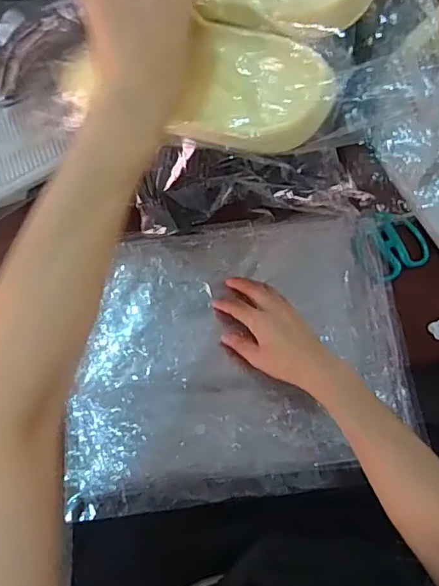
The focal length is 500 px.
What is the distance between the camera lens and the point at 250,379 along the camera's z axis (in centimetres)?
59.7

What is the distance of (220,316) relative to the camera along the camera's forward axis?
24.13 inches

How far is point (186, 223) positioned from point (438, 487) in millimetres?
376

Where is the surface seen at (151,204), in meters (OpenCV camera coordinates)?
(-0.083, -0.107, 0.600)

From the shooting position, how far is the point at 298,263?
630 mm

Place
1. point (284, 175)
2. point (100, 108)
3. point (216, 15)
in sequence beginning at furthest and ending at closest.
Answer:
point (284, 175), point (216, 15), point (100, 108)

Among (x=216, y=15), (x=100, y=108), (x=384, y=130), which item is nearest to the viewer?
(x=100, y=108)

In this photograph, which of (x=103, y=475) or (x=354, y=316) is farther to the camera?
(x=354, y=316)

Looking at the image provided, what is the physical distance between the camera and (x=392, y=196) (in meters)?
0.613

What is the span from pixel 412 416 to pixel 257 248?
27.3cm

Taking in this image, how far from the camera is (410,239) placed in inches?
25.96

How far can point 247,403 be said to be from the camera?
589mm

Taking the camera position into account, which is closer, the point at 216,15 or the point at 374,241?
the point at 216,15

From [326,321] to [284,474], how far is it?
18.6 centimetres

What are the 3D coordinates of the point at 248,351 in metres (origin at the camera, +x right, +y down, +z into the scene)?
(0.032, 0.065, 0.558)

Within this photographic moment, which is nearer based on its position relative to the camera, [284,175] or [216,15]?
[216,15]

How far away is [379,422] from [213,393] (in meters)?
0.197

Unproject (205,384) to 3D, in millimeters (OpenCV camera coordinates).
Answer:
(-17, 109, 595)

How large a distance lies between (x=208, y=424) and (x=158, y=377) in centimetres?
8.0

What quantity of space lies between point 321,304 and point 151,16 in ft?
1.300

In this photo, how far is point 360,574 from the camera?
1.566ft

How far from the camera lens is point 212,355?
0.605 meters

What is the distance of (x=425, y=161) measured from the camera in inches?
23.57
